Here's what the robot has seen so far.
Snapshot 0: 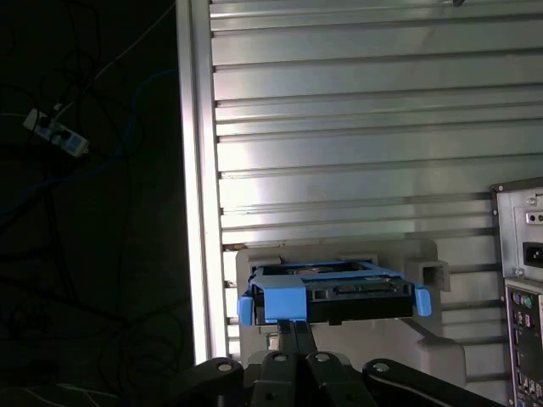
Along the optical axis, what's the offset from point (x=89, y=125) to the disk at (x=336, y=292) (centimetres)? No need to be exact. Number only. -98
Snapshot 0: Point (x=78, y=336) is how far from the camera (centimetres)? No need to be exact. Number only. 118
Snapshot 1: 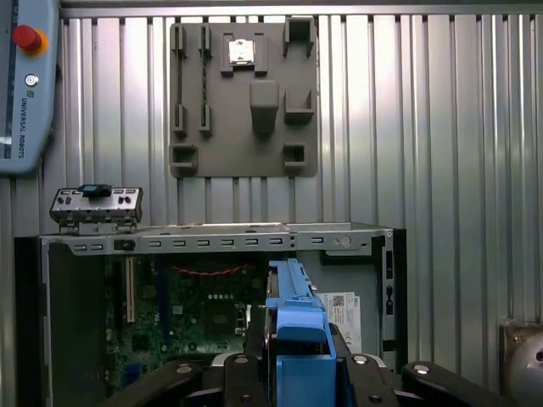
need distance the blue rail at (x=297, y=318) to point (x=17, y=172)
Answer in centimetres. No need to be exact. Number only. 48
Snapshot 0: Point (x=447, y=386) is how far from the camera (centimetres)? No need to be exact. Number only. 10
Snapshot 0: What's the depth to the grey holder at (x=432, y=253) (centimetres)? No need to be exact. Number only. 36
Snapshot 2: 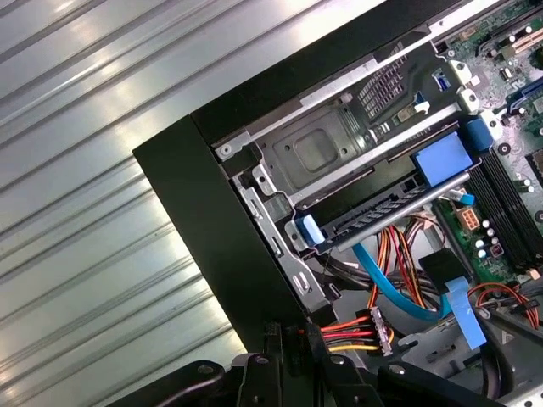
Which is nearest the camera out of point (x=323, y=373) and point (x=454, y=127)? point (x=323, y=373)
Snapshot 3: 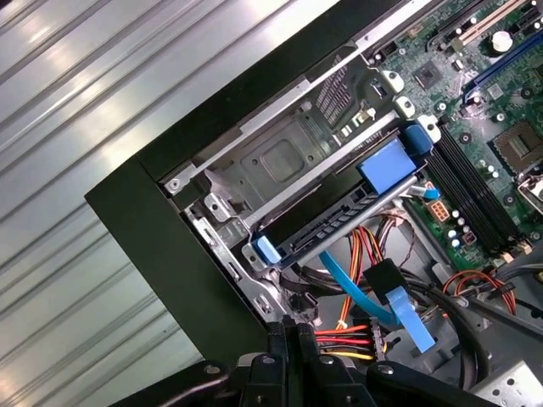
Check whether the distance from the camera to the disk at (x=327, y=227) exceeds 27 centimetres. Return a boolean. false
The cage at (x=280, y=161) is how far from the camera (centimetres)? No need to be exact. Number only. 34
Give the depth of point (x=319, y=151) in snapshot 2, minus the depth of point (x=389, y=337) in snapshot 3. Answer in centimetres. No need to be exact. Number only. 5
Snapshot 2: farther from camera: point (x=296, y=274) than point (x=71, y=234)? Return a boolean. false
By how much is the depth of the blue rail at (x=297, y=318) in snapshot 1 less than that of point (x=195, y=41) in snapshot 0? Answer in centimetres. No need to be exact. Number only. 24
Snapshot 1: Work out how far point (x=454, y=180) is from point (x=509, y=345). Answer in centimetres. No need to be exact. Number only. 25
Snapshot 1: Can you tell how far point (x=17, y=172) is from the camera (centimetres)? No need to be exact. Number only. 44
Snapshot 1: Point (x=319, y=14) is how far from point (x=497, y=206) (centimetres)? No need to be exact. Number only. 38
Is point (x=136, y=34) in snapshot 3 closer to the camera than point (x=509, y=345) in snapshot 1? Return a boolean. true
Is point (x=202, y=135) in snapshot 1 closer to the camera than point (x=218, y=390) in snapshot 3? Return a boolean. false
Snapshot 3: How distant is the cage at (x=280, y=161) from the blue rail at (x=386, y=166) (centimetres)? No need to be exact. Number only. 16
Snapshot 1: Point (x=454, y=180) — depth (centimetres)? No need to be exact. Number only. 48
